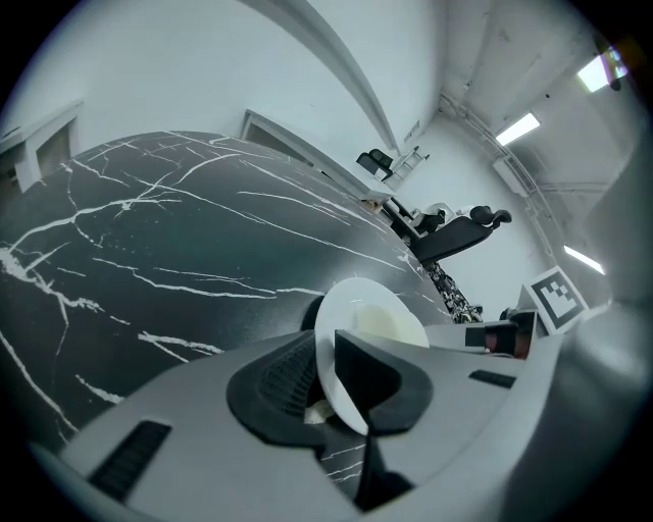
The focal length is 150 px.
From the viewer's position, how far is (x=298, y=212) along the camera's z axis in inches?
8.84

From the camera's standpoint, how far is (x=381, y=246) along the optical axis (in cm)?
31.5

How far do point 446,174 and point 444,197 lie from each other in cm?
56.1

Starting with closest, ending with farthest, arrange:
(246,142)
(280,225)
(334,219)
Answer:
(280,225) < (334,219) < (246,142)

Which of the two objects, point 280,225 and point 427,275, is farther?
point 427,275

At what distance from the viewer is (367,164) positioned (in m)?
1.844

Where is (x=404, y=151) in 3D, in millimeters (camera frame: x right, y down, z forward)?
(1943, -2671, 3135)

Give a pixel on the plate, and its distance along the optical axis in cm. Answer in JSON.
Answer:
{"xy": [345, 306], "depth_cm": 13.7}

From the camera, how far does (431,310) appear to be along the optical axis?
26.1 cm

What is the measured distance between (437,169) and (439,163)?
16.7 centimetres

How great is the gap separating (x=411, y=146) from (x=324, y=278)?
4662mm

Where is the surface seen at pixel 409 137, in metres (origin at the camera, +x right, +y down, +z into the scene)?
(1.862, -2.723, 2.666)

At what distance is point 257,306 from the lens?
0.353 feet

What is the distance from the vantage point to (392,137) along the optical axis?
2.204 m

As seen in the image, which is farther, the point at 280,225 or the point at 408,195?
the point at 408,195

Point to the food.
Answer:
(389, 327)

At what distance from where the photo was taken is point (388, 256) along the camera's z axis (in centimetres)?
30.2

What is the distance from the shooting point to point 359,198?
59.1cm

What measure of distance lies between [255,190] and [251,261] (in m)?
0.133
